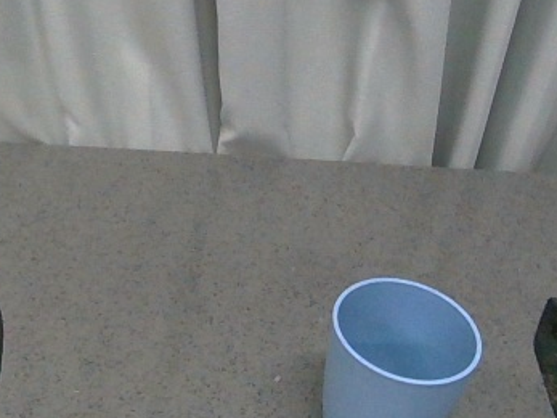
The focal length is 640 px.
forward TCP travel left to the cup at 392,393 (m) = 0.148
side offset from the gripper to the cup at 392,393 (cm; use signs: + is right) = +8.2
